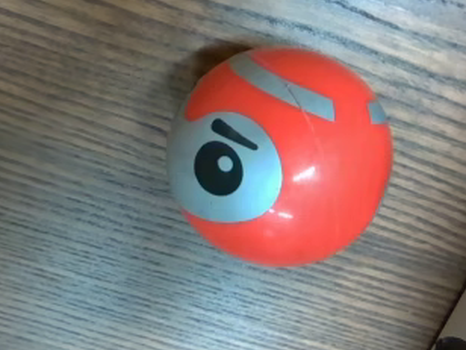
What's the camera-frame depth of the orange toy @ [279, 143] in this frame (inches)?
4.2
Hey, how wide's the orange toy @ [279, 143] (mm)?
53
